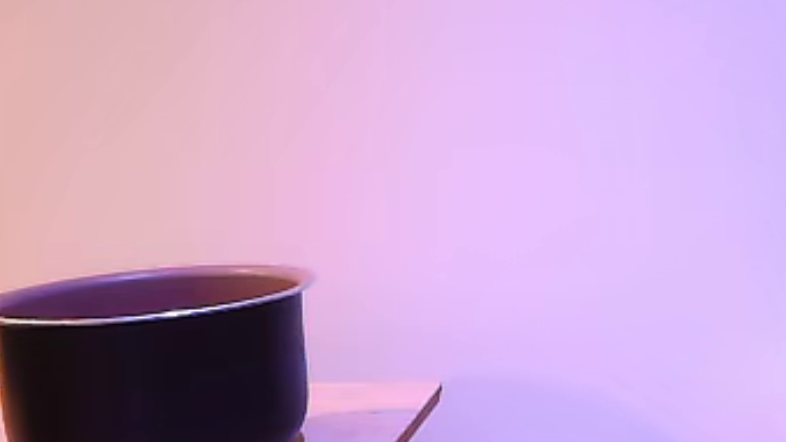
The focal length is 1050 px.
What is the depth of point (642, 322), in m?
0.87
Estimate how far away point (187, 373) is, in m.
0.54
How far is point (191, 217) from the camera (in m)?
0.90
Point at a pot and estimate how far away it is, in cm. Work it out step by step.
Position in the image: (154, 385)
Endpoints: (1, 399), (305, 373)
Size in pixels = √((305 − 1)² + (399 − 373)²) = 305 px
Actual size ≈ 16.0 cm
Depth = focal length × actual size / size in pixels = 1050 × 16.0 / 305 = 55.1 cm
